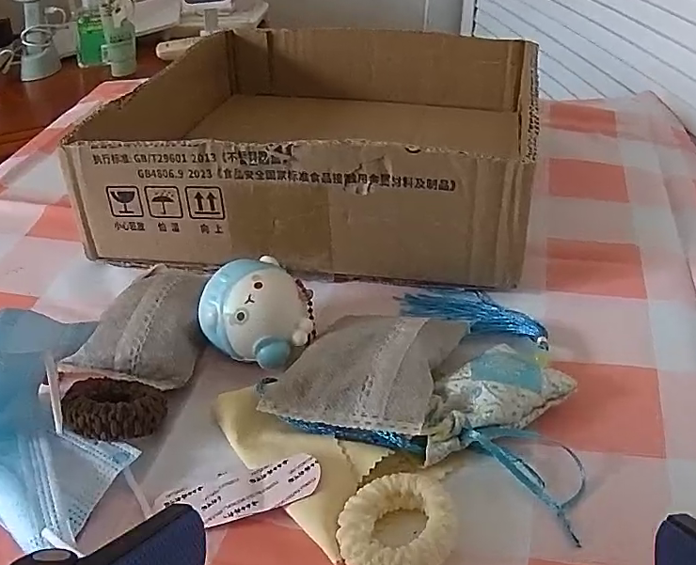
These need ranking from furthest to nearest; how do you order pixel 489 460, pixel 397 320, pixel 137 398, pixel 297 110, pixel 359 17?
1. pixel 359 17
2. pixel 297 110
3. pixel 397 320
4. pixel 137 398
5. pixel 489 460

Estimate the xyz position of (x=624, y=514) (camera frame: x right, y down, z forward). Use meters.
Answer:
(0.104, 0.087, 0.241)

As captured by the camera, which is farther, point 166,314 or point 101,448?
point 166,314

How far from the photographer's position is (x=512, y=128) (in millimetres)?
514

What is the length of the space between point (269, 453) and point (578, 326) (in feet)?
0.549

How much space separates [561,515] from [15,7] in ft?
3.662

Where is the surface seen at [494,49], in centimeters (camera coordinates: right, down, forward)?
(11.0, -18.5, 52.3)

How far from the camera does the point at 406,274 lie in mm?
364

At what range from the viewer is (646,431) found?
0.904 feet

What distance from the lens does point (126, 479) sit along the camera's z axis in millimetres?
266

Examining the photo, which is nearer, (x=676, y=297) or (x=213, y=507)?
(x=213, y=507)

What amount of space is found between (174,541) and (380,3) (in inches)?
45.46

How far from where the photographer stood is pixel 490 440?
26.3 cm

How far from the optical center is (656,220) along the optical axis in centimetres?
41.9

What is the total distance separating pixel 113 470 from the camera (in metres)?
0.261

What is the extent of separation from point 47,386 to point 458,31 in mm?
1056

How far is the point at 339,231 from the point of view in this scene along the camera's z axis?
14.01 inches

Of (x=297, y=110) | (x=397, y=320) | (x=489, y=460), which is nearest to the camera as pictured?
(x=489, y=460)

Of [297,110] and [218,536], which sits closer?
[218,536]

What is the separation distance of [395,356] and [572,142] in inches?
12.28

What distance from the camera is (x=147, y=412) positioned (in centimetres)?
27.9

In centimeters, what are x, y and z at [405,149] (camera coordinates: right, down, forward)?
(2.6, -6.2, 32.2)

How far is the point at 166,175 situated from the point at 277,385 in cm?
13.8
